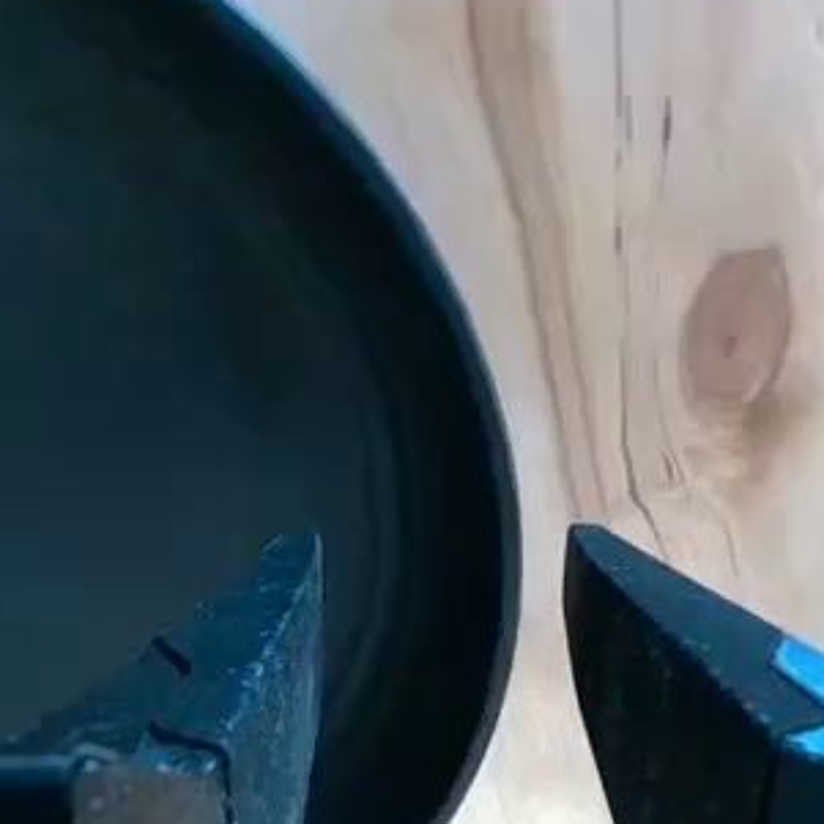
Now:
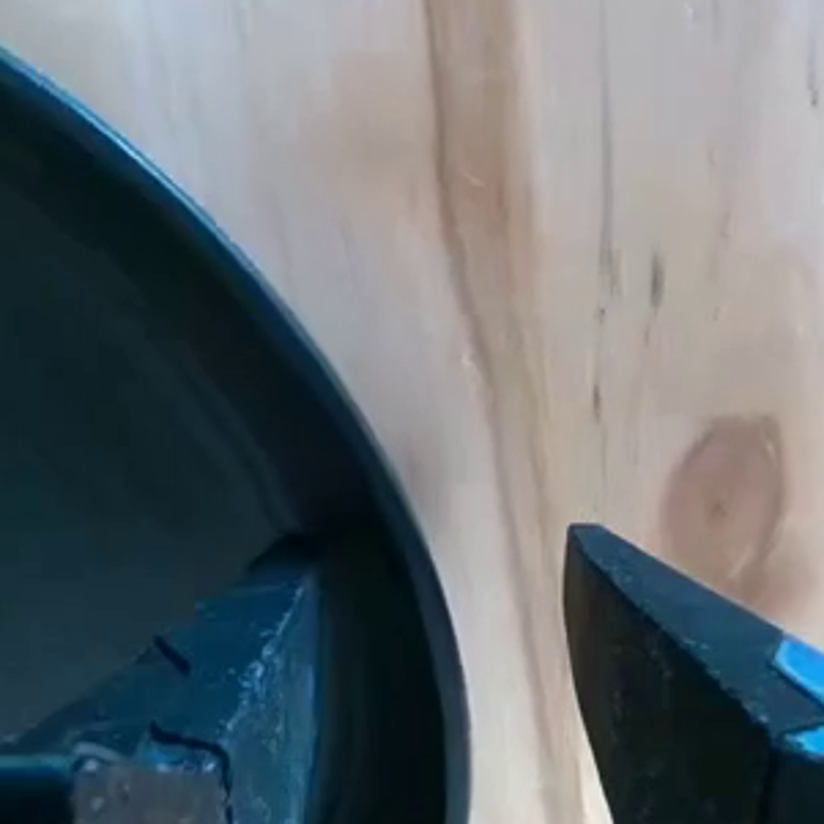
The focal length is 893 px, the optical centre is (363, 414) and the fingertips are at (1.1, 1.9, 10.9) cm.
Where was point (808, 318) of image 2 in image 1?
[805, 155]
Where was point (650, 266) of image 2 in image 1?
[661, 114]
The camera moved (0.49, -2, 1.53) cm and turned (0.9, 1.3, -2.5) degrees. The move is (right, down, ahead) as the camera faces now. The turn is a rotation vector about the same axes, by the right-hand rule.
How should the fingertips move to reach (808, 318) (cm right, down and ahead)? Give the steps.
In image 1: (805, 155)
Lens distortion: small
Corrected for the turn = (805, 155) rotated by (-0.9, -1.3, 2.5) degrees = (789, 192)
Parallax in y = 192 - 318 = -126 px
Pixels from centre = 192 - 414 = -222 px
Depth = (focal length · move down - pixels from centre · move ahead) / parallax = (893 · (-2) - (-222) · 1.53) / (-126) = (-1786 - (-339.66)) / (-126) = -1446.34 / (-126) = 11.5 cm
Right of the camera = (x - centre x) · depth / focal length = (808 - 363) · 11.5 / 893 = 5.7 cm
Down from the camera = (y - centre y) · depth / focal length = (318 - 414) · 11.5 / 893 = -1.2 cm
Offset = (right, down, depth) - fingertips = (5.7, -1.2, 11.5) - (1.1, 1.9, 10.9) = (4.6, -3.1, 0.6) cm
Between the fingers? no
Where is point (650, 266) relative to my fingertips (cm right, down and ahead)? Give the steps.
In image 1: (661, 114)
Lens distortion: small
Corrected for the turn = (661, 114) rotated by (-0.9, -1.3, 2.5) degrees = (650, 144)
Parallax in y = 144 - 266 = -122 px
Pixels from centre = 144 - 414 = -270 px
Depth = (focal length · move down - pixels from centre · move ahead) / parallax = (893 · (-2) - (-270) · 1.53) / (-122) = (-1786 - (-413.1)) / (-122) = -1372.9 / (-122) = 11.3 cm
Right of the camera = (x - centre x) · depth / focal length = (650 - 363) · 11.3 / 893 = 3.6 cm
Down from the camera = (y - centre y) · depth / focal length = (266 - 414) · 11.3 / 893 = -1.9 cm
Offset = (right, down, depth) - fingertips = (3.6, -1.9, 11.3) - (1.1, 1.9, 10.9) = (2.5, -3.8, 0.4) cm
Between the fingers? no
